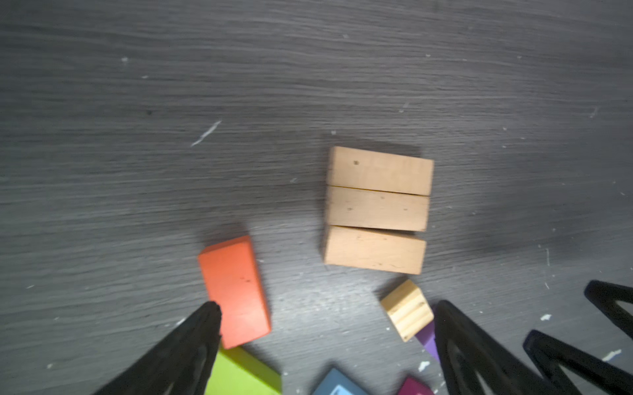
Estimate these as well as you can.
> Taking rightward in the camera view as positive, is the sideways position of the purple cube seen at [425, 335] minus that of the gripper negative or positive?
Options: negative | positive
positive
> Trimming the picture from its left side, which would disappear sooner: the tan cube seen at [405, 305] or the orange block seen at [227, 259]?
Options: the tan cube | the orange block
the orange block
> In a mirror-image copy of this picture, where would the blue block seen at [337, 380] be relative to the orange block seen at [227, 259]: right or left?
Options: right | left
left
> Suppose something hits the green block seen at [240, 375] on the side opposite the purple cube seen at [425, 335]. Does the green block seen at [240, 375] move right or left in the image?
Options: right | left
right
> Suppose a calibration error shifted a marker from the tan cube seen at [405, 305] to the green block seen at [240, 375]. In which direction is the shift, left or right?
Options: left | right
left
